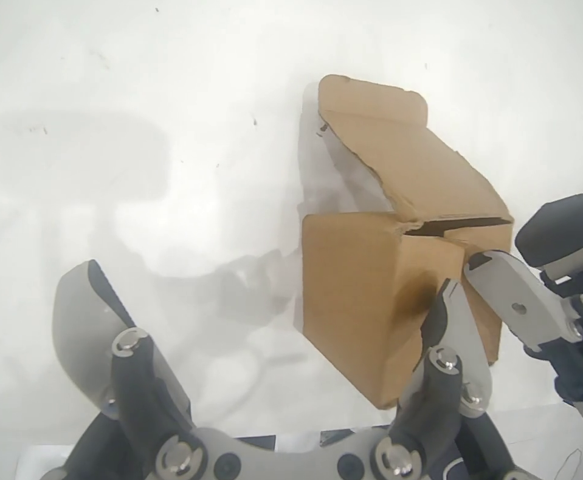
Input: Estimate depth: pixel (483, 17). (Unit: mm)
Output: 226
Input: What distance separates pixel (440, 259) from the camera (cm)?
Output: 12
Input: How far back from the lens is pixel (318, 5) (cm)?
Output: 17
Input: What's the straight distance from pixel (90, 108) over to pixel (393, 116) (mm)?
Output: 164
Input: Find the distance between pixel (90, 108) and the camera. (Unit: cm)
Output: 14
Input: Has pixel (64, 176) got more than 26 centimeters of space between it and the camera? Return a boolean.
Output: false
